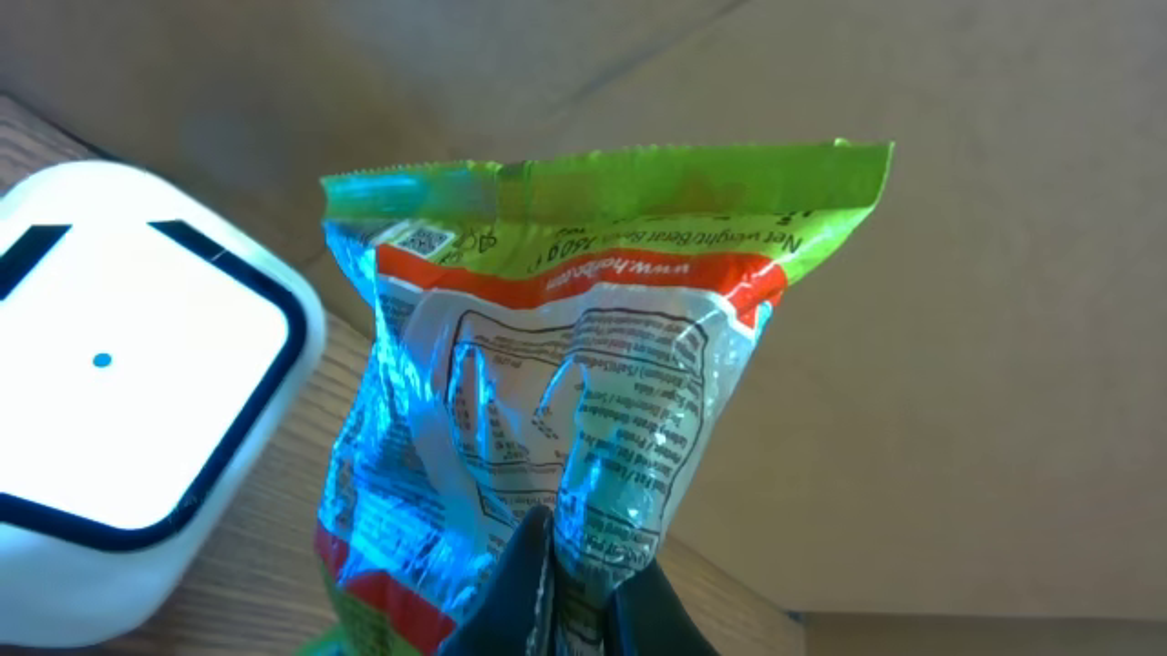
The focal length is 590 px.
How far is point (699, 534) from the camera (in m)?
0.511
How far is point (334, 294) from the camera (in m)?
0.294
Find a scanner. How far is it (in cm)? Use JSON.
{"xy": [128, 367], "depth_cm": 15.9}
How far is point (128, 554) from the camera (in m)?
0.159
